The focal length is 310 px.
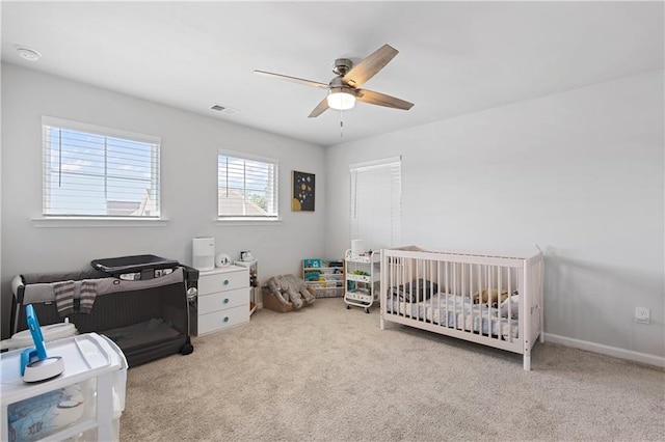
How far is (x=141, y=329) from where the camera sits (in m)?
2.84

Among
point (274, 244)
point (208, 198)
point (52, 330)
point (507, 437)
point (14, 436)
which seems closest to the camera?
point (14, 436)

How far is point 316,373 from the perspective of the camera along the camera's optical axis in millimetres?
2326

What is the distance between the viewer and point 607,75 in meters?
2.52

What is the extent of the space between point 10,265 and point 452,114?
4238mm

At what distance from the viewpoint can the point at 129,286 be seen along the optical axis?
2473mm

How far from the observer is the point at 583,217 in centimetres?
277

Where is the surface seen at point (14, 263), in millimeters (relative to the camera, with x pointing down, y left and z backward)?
(326, 2464, -2412)

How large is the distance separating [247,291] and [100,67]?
238 centimetres

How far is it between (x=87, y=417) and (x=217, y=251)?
2.60 m

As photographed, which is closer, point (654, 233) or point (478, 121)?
point (654, 233)

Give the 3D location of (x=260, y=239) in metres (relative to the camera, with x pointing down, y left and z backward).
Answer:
(0.24, 0.96, -4.14)

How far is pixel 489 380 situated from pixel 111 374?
7.52 feet

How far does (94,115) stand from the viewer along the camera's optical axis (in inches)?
109

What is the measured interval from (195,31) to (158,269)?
1846 mm

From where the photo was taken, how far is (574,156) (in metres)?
2.82

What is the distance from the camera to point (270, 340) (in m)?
2.94

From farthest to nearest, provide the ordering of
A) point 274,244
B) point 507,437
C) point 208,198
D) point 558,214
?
point 274,244 > point 208,198 > point 558,214 > point 507,437

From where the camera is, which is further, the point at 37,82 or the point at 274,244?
the point at 274,244

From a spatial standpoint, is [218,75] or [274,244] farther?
[274,244]

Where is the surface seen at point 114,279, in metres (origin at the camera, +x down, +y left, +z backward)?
(0.45, 1.68, -2.40)

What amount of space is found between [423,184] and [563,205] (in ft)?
4.75

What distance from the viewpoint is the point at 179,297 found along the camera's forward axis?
2807mm
